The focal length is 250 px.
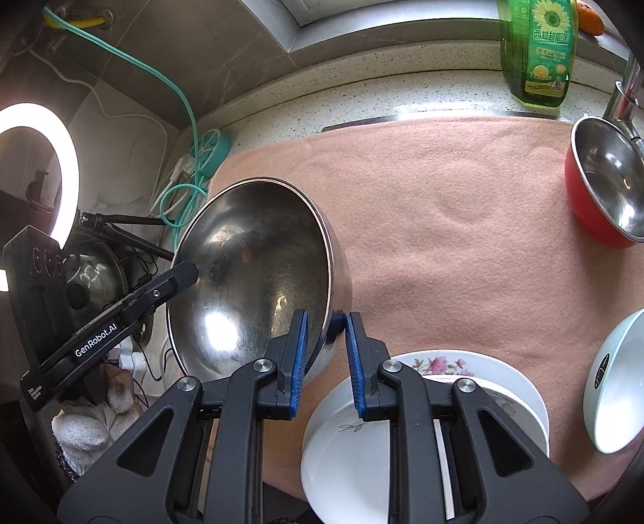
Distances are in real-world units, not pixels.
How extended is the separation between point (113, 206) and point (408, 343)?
550 mm

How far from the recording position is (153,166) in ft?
1.429

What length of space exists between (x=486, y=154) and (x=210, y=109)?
500 mm

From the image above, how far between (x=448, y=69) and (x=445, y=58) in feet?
0.071

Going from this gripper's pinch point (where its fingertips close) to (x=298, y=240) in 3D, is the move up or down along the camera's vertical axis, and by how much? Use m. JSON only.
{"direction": "up", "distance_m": 0.047}

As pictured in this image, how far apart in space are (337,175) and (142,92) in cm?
48.4

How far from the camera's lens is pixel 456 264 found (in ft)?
0.561

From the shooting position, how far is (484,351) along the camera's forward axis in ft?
0.478

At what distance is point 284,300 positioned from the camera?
0.165 metres

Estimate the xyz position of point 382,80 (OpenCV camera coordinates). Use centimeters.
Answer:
(8.8, -25.9, 29.6)

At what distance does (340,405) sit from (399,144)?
239 millimetres

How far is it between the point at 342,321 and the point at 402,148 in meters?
0.181

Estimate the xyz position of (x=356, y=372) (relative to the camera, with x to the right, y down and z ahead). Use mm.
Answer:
(11, 40, 78)

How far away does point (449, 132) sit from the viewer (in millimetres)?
200

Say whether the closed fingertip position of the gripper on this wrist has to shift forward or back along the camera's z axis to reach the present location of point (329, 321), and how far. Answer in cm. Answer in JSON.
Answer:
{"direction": "back", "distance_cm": 2.1}

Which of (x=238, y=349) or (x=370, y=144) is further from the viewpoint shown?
(x=370, y=144)

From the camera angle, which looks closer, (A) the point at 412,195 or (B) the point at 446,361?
(B) the point at 446,361

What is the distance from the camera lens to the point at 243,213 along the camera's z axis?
6.88 inches

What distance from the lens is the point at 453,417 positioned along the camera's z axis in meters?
0.058

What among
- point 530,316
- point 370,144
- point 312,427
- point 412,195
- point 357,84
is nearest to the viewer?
point 530,316

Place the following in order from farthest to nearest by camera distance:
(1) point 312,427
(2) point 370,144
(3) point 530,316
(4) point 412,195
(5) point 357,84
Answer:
(5) point 357,84 > (2) point 370,144 > (4) point 412,195 > (1) point 312,427 > (3) point 530,316

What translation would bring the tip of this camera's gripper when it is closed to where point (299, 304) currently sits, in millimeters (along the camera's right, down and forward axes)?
(-17, -5, 28)

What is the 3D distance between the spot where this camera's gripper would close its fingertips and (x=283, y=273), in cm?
5.4

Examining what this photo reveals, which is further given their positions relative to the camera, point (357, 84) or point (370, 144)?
point (357, 84)

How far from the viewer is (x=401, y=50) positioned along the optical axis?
241 millimetres

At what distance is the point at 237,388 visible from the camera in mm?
65

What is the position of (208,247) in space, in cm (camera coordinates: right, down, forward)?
(-9.0, -0.6, 18.1)
